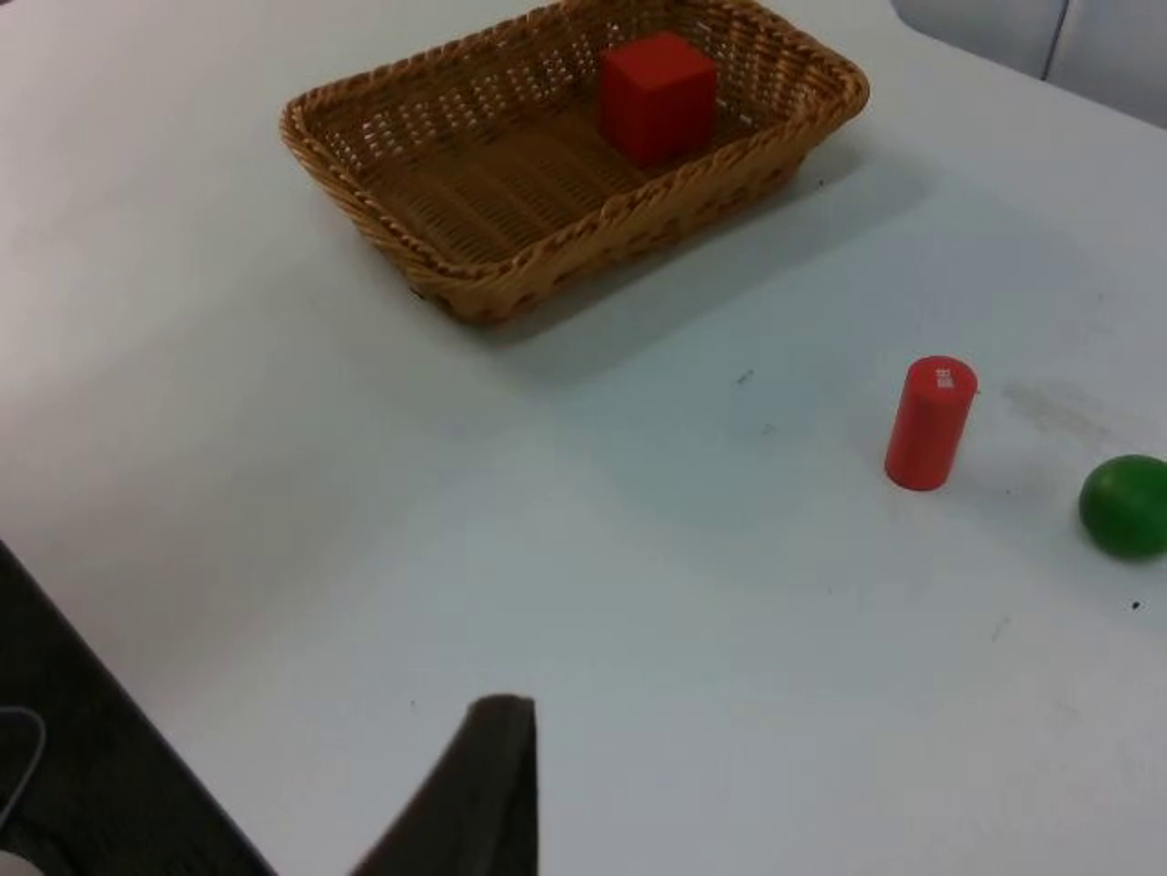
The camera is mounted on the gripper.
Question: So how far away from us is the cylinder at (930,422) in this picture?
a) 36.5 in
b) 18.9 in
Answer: b

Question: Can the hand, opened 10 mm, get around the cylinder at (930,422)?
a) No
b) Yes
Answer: a

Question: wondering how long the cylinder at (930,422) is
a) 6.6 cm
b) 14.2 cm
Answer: a

